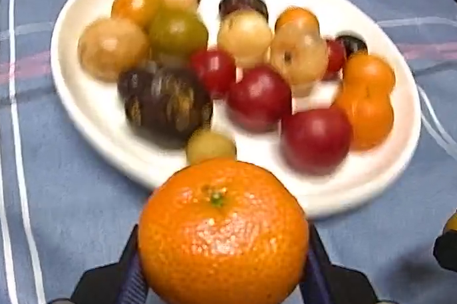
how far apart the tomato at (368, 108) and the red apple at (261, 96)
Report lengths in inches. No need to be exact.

3

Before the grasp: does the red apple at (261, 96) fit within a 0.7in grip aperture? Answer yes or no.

no

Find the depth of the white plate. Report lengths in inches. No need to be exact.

11

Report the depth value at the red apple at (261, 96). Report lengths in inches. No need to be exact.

9

